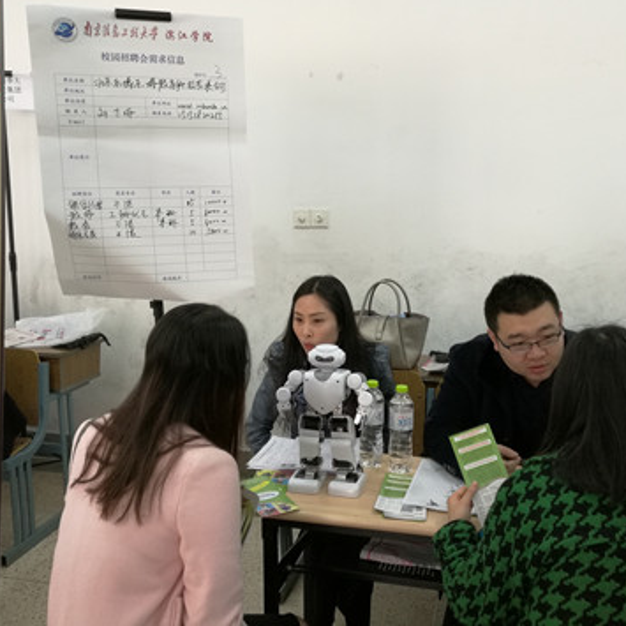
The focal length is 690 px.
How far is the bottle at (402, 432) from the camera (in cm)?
188.3
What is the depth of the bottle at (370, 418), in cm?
191.6
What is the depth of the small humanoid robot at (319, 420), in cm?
177.0
